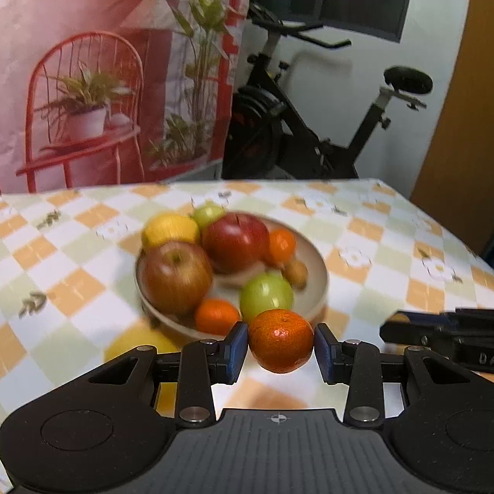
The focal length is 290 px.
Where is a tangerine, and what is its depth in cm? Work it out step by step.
Position in the image: (279, 335)
Endpoints: (280, 309), (280, 373)
Apparent size = 373 - 309 = 64 px
Real size: about 3.5 cm
Distance = focal length * real size / apparent size = 290 * 3.5 / 64 = 15.9 cm
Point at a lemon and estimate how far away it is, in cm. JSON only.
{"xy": [166, 227], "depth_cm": 26.0}
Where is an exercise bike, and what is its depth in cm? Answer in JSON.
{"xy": [258, 143], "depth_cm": 132.7}
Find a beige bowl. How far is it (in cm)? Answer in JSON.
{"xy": [309, 302], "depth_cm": 27.7}
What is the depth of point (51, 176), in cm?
61.6
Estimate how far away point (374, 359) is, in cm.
9.0
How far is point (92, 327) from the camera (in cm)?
21.9
